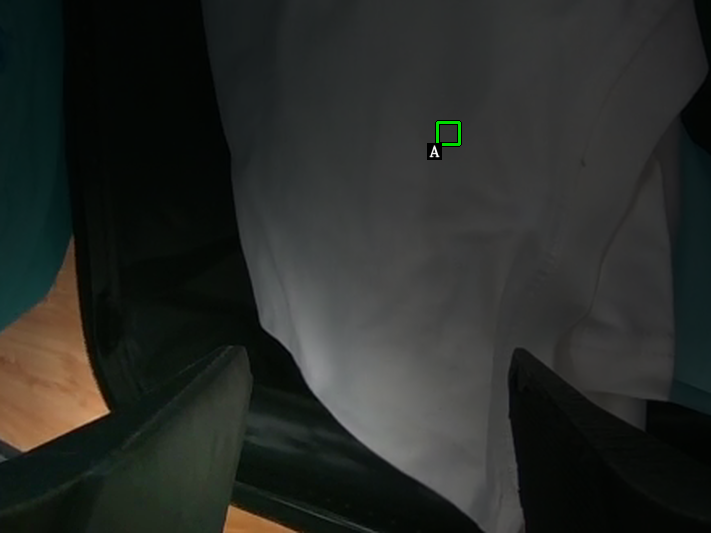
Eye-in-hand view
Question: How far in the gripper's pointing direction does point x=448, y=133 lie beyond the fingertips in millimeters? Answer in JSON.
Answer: {"estimate_mm": 123}

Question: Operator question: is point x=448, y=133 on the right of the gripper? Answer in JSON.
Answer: {"estimate": true}

